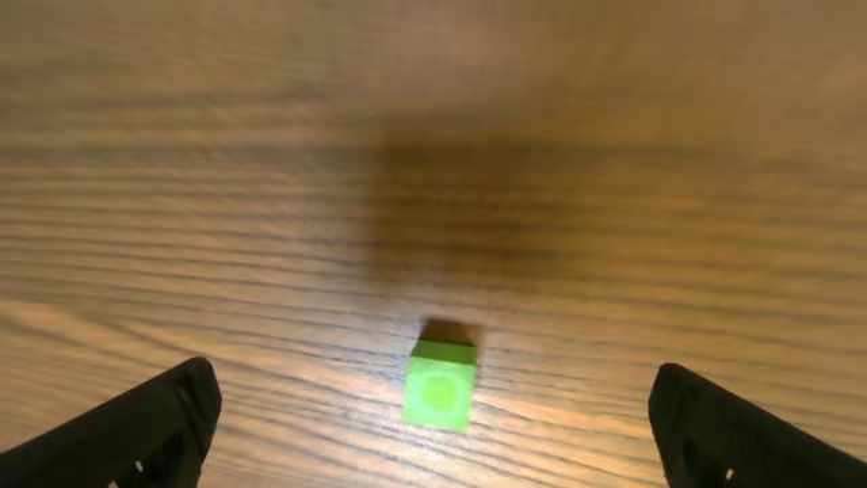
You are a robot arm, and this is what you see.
How far into the scene is the green cube located at (440, 384), counting from the camera?
A. 12.1 centimetres
B. 5.9 centimetres
C. 17.3 centimetres
D. 8.4 centimetres
C
